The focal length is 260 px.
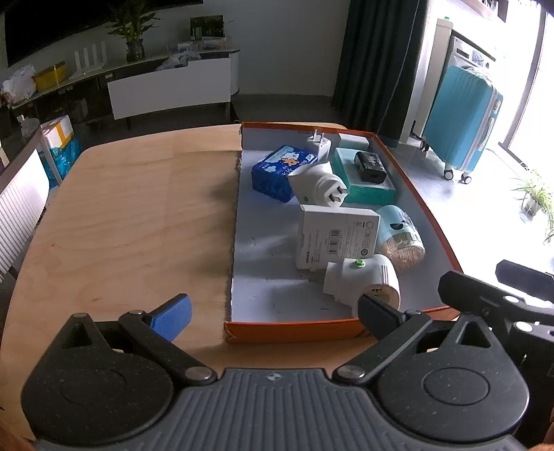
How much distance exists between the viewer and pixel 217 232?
0.28 meters

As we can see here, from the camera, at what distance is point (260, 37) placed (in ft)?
3.84

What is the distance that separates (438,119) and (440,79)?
286 millimetres

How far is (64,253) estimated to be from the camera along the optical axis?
0.24m

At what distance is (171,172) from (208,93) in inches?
35.16

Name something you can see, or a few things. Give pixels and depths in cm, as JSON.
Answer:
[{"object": "small white charger", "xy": [320, 146], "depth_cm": 35.8}, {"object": "white carton", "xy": [338, 238], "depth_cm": 24.0}, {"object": "teal box", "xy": [367, 184], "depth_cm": 32.9}, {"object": "turquoise suitcase", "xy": [461, 118], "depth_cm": 96.1}, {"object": "orange-rimmed box", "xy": [291, 331], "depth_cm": 18.8}, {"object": "wooden table", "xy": [131, 215], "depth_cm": 28.4}]

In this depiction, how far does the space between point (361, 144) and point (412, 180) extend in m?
0.83

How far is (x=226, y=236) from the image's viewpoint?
10.87 inches

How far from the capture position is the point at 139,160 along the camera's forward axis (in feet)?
1.21

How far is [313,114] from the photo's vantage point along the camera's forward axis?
4.599 ft

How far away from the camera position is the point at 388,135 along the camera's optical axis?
1181 mm

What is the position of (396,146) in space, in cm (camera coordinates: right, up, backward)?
(65.6, 51.6, -126.9)

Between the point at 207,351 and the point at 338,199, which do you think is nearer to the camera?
the point at 207,351

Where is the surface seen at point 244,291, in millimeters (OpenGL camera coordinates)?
(-31, -47, -237)

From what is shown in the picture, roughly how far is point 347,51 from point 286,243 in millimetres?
1500

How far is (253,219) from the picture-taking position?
29.7 centimetres

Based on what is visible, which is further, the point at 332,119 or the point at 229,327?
the point at 332,119

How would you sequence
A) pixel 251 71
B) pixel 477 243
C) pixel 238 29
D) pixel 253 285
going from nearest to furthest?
pixel 253 285 → pixel 477 243 → pixel 238 29 → pixel 251 71
